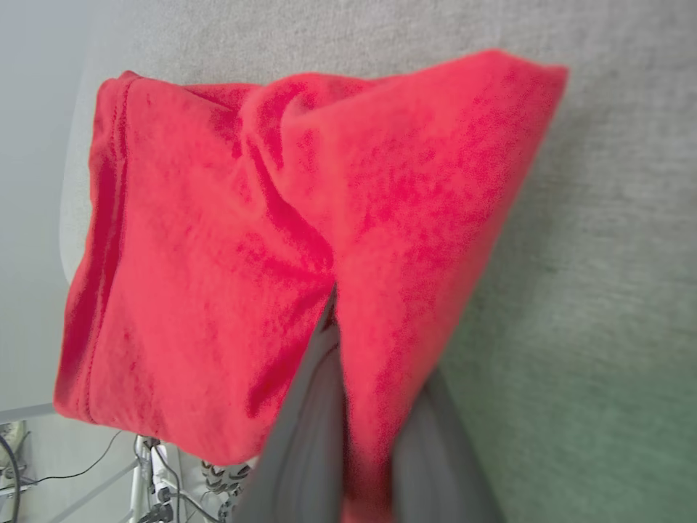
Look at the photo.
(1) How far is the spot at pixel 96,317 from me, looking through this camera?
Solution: Around 16.7 centimetres
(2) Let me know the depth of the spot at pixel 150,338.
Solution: Around 14.8 centimetres
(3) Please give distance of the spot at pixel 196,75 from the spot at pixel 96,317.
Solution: Around 13.8 centimetres
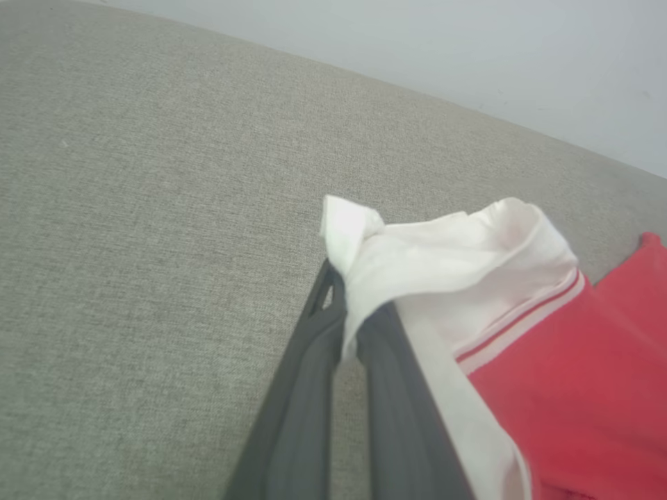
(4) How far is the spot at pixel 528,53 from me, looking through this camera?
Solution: Around 52.1 centimetres
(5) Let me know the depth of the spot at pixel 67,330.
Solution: Around 15.7 centimetres
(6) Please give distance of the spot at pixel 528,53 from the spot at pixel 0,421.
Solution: Around 70.8 centimetres
